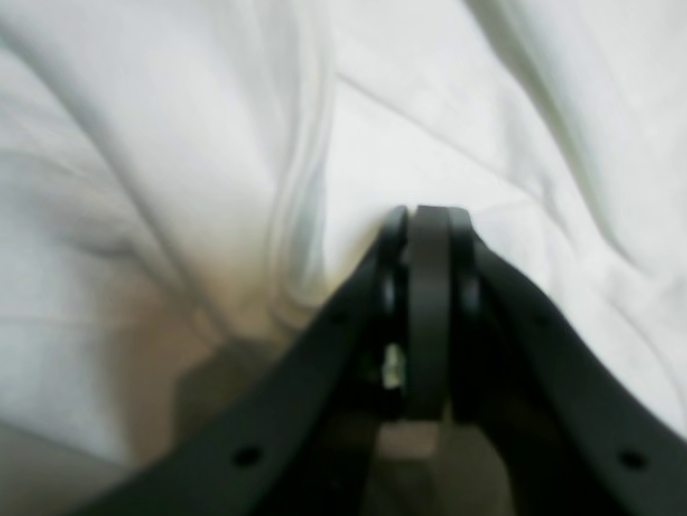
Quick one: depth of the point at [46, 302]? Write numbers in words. One hundred twenty-nine millimetres
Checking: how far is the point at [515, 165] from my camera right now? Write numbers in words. One hundred twenty-three millimetres
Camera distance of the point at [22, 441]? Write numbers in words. One hundred twenty-five millimetres
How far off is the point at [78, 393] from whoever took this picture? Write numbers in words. One hundred twenty-six millimetres
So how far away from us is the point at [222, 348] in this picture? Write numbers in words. One hundred twenty-one millimetres
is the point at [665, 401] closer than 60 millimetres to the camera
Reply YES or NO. NO
